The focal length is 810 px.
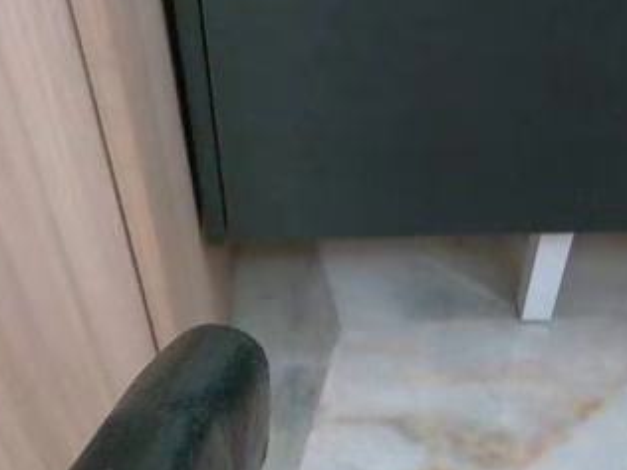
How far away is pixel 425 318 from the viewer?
95.6cm

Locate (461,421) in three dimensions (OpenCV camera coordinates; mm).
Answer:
(157, 199, 832)

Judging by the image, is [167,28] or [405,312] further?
[405,312]

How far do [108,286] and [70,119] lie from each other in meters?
0.121

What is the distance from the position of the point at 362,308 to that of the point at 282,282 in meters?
0.106

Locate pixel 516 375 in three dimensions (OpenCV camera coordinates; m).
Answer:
(0.230, 0.159, 0.882)

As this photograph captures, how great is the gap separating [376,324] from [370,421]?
0.148 metres

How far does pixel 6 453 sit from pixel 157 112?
297mm

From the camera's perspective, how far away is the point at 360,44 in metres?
0.607

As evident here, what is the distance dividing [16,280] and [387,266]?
0.580 metres

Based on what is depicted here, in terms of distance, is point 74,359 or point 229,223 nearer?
point 74,359

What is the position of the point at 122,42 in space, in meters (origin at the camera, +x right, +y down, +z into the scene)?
(-0.099, -0.099, 0.451)

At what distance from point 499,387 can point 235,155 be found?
0.408 metres

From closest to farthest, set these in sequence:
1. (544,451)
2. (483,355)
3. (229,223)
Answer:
(229,223) < (544,451) < (483,355)

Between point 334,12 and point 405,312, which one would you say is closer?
point 334,12

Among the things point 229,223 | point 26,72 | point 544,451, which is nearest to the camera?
point 26,72

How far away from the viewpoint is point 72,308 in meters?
0.537

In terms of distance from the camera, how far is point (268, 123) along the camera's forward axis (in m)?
0.648

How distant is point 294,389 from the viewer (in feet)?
2.860

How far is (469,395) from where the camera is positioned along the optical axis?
0.862m

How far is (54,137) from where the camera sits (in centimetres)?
45.4

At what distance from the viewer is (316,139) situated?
65.9 cm

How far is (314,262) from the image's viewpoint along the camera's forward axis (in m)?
1.036
